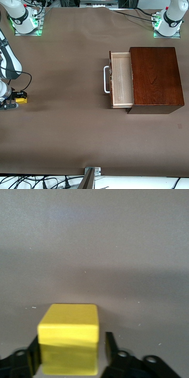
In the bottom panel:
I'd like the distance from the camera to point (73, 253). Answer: 15.6 centimetres
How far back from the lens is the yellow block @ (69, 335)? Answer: 12.0 centimetres
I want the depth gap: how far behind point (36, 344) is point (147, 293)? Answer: 3.9 centimetres
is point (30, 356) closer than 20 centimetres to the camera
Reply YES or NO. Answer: YES
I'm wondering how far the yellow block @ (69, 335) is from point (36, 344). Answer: 3.2 centimetres
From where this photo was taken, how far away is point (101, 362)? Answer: 18.6 centimetres
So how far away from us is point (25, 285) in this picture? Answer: 16.3 centimetres
